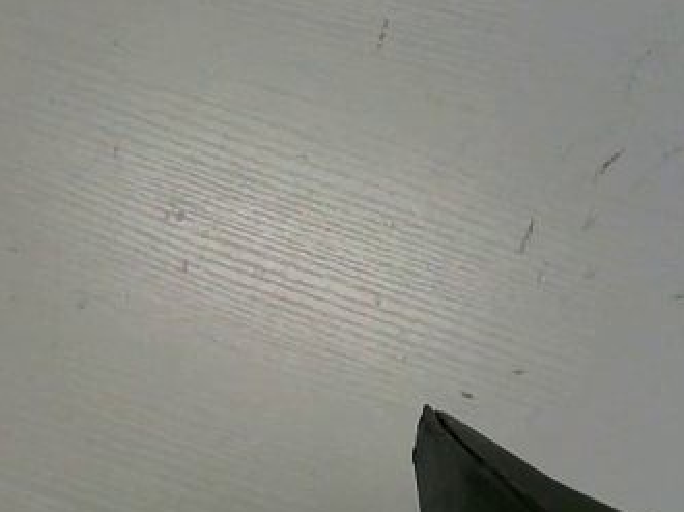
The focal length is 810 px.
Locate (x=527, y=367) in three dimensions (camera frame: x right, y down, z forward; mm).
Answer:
(73, 45, 331)

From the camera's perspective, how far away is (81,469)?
32.5 centimetres

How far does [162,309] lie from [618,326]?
18.3 cm

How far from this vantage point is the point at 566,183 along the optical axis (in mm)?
345

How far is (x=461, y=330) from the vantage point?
0.334 m

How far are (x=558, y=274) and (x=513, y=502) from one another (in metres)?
0.247

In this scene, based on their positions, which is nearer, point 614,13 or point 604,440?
point 604,440

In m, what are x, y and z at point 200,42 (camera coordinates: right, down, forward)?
(-0.062, -0.092, 0.358)

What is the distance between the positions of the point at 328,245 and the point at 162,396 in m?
0.094

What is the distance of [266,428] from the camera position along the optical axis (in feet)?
1.075

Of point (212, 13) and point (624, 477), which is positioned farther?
point (212, 13)

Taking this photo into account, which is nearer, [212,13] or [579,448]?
[579,448]

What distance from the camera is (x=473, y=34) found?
0.357 metres

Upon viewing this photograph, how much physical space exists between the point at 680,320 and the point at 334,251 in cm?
13.7

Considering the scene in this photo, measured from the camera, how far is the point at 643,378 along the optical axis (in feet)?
1.084

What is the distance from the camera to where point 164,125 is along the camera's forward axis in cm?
35.2

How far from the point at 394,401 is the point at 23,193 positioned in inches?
7.23

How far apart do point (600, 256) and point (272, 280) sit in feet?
0.429

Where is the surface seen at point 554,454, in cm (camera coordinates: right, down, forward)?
(8.2, 7.8, 32.5)

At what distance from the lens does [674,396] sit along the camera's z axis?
1.079ft

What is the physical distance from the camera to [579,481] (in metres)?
0.323
